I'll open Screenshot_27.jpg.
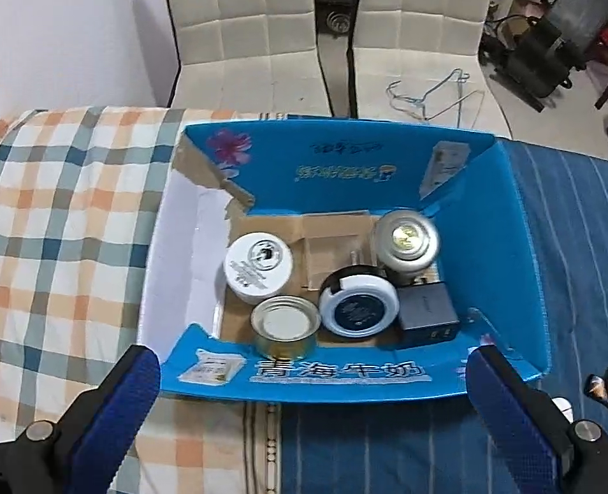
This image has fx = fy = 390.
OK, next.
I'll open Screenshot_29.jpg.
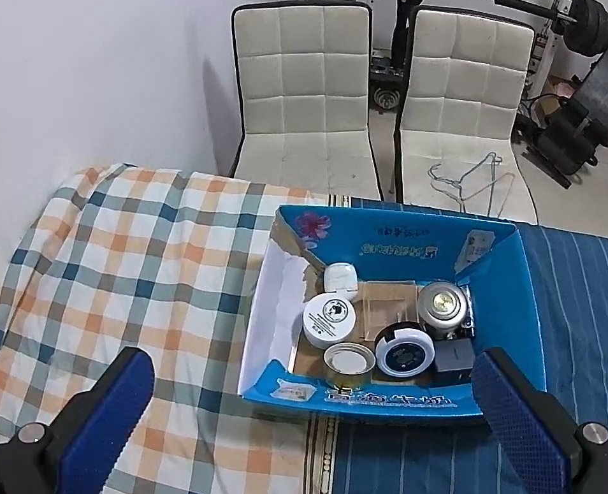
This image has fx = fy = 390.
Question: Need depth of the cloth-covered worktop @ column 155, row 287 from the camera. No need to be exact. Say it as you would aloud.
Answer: Five hundred seventy-three millimetres.

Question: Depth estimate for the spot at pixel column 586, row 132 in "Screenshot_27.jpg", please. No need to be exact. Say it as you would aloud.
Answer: One thousand four hundred seventy-two millimetres.

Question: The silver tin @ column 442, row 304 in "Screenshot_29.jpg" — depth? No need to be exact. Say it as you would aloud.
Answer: Four hundred seventy-nine millimetres.

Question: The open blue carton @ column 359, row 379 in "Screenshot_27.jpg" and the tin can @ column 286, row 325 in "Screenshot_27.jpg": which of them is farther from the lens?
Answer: The tin can.

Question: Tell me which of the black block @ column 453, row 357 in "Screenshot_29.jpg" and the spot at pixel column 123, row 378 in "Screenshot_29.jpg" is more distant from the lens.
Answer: The black block @ column 453, row 357 in "Screenshot_29.jpg".

